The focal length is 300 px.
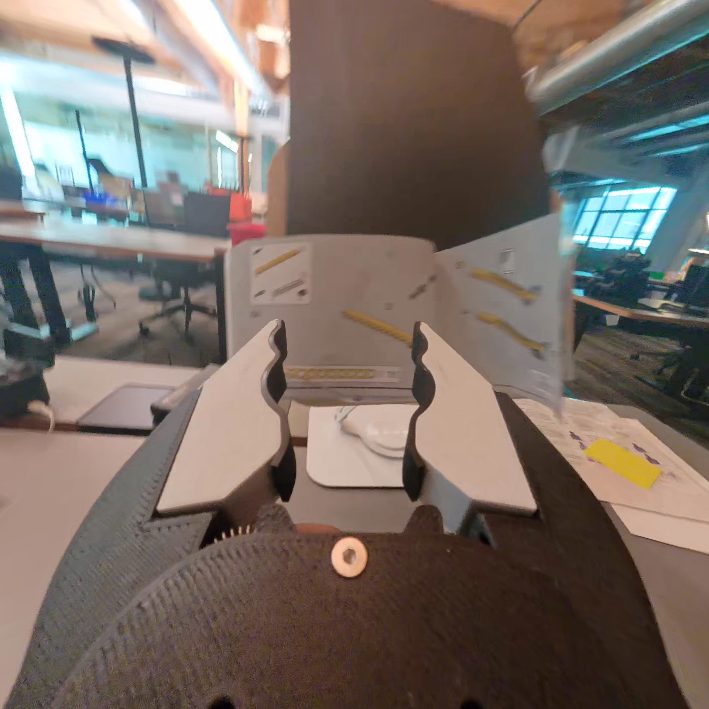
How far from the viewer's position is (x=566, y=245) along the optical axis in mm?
189

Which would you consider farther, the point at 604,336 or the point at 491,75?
the point at 604,336

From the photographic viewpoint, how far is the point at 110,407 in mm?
405

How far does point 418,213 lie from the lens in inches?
10.63

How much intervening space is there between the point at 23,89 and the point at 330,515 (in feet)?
23.965

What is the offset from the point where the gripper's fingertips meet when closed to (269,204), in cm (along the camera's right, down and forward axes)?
(-7.0, -10.9, 9.2)

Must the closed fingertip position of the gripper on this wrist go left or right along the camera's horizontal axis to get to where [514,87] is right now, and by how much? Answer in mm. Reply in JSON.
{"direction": "right", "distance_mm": 182}

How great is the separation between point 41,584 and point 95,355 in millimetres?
2134

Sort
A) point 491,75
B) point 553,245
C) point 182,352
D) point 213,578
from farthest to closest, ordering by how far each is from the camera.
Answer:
point 182,352 > point 491,75 > point 553,245 > point 213,578

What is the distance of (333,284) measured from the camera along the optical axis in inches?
9.25

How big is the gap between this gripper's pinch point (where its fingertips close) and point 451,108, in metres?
0.296

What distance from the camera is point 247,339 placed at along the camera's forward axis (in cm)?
25.1

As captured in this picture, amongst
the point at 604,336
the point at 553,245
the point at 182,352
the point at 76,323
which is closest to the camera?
the point at 553,245

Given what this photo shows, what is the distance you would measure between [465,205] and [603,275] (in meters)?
2.372

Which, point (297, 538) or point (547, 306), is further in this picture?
point (547, 306)

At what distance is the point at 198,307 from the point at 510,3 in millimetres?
4354

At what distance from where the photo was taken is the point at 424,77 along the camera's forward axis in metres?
0.299

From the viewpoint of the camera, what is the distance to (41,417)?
1.219 ft

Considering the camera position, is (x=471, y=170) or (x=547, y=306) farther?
(x=471, y=170)

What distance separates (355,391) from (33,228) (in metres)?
2.198

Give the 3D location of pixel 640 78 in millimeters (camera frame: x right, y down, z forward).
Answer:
(3708, -3574, 3856)

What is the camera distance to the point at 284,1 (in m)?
3.420

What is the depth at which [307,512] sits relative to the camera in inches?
11.85

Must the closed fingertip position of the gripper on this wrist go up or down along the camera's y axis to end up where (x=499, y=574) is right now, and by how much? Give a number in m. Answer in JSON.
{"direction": "down", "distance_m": 0.050}

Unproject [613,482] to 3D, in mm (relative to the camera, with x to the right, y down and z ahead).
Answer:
(345, 170, 396)

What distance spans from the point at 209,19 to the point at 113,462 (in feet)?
15.290

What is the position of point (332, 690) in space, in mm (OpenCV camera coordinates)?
(-3, 42, 38)
